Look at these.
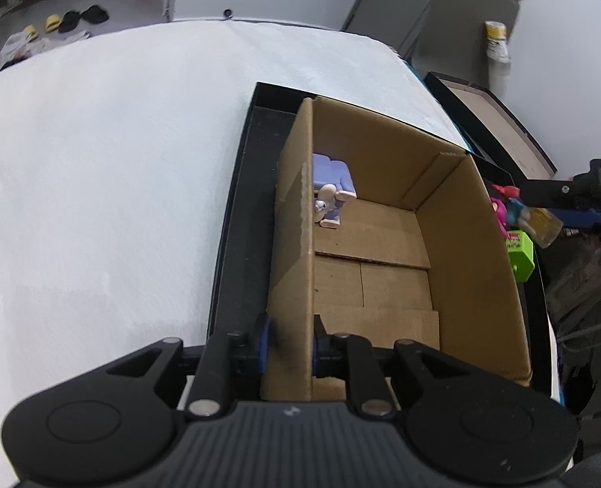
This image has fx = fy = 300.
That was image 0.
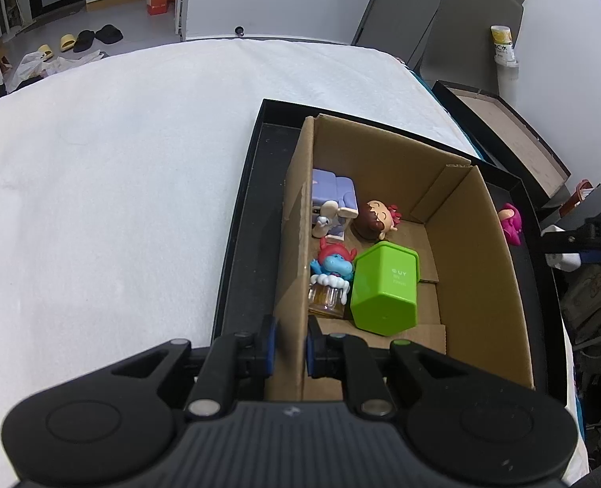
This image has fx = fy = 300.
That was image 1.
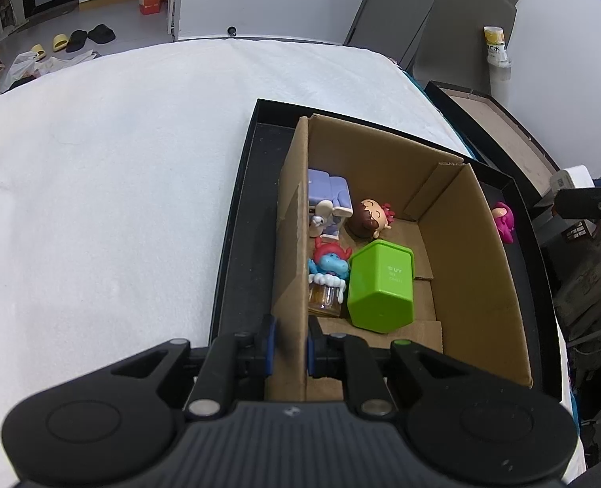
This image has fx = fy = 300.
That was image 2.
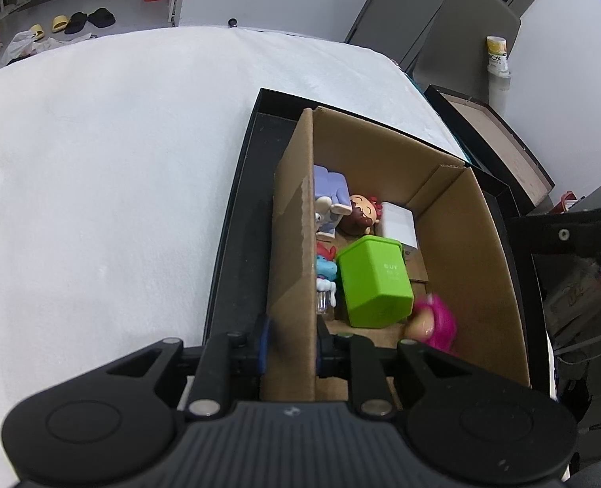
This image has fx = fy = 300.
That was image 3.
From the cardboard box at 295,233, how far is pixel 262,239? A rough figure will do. Approximately 94 mm
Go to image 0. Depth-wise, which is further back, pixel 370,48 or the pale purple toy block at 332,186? Pixel 370,48
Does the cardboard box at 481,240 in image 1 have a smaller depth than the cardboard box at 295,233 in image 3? No
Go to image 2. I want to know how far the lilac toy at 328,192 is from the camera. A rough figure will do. Approximately 235 mm
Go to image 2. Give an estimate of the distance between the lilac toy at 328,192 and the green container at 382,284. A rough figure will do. Approximately 87 mm
